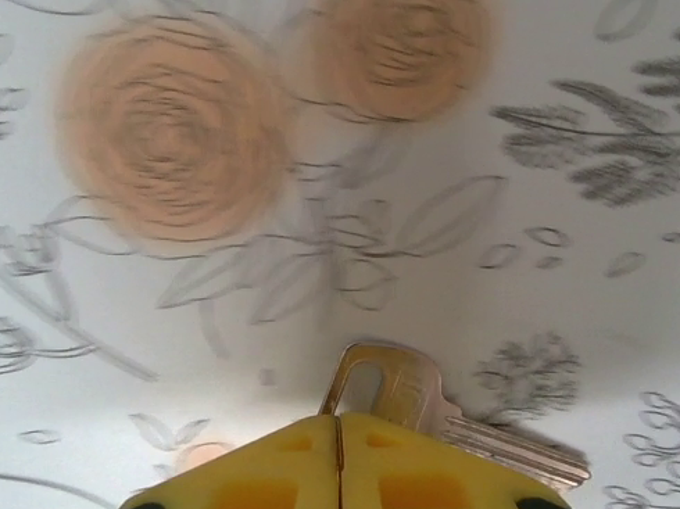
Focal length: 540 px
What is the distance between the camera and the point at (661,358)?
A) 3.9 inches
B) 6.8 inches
A
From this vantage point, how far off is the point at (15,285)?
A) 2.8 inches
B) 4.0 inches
B
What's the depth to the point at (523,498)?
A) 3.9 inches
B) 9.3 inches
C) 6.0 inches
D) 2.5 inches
D
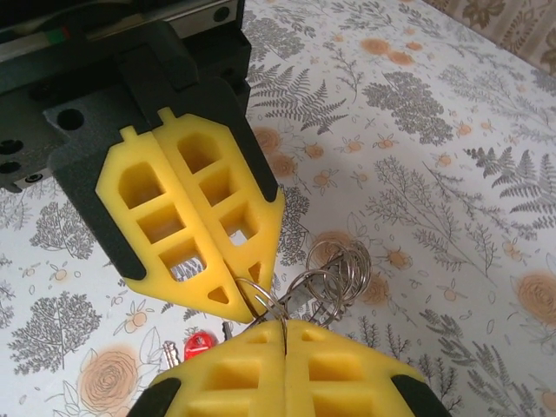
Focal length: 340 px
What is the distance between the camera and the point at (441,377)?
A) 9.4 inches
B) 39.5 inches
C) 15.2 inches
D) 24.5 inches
A
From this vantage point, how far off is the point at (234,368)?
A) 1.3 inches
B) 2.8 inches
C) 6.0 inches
B
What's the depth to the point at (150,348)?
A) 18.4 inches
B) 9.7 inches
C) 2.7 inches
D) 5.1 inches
B
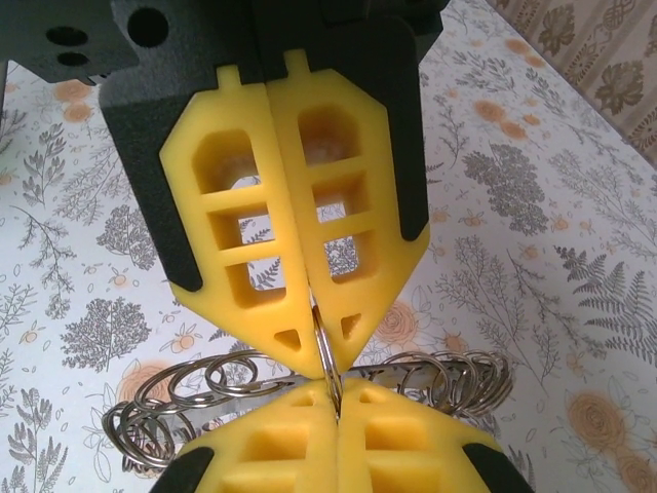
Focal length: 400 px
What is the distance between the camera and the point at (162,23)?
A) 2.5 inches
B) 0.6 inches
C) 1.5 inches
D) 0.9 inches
A
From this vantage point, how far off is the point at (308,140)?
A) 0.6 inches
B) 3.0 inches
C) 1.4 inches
B
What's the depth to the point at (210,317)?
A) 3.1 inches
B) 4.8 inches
A
